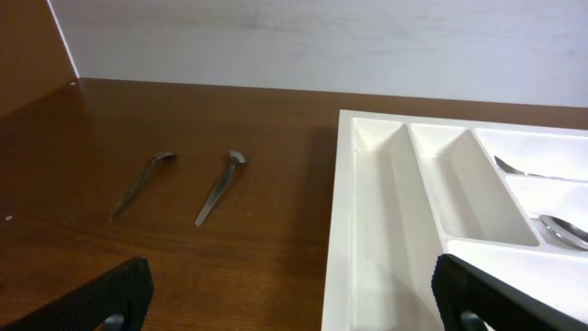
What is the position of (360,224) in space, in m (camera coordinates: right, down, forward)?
(0.071, 0.064, 0.326)

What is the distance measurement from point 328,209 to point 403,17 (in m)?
0.38

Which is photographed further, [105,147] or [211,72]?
[211,72]

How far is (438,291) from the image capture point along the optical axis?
0.09 meters

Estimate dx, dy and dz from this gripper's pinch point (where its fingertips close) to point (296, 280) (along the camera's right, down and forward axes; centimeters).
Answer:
(0.2, 6.9, 17.2)

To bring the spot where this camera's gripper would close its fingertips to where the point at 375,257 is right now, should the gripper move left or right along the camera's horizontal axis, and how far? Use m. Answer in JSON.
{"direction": "right", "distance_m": 0.079}

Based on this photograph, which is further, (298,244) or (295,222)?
(295,222)

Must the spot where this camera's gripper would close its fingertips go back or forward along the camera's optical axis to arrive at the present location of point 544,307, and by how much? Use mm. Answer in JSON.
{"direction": "back", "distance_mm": 33}

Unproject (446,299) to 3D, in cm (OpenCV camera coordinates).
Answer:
(4.5, 4.0, 8.9)

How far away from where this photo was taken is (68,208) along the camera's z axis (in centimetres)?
33.6

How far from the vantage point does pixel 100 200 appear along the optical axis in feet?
1.13

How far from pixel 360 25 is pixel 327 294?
1.573ft

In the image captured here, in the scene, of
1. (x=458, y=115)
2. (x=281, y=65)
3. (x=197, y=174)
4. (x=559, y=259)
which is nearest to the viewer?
(x=559, y=259)

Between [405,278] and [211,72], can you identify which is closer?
[405,278]

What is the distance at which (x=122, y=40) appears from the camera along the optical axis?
596 mm

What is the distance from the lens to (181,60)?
1.974ft

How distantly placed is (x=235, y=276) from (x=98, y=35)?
1.956 ft

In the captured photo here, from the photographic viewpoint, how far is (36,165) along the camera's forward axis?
0.40 metres

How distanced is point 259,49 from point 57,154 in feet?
1.22

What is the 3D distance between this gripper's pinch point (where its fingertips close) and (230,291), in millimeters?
187

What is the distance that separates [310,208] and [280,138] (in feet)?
0.51

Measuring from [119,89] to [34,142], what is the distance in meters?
0.20

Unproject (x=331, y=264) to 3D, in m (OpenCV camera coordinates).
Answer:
(0.026, 0.072, 0.220)

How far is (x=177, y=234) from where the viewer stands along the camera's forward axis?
1.006 ft

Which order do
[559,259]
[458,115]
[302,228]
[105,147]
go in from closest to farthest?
1. [559,259]
2. [302,228]
3. [105,147]
4. [458,115]

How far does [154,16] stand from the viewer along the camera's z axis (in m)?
0.56

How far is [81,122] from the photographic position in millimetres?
495
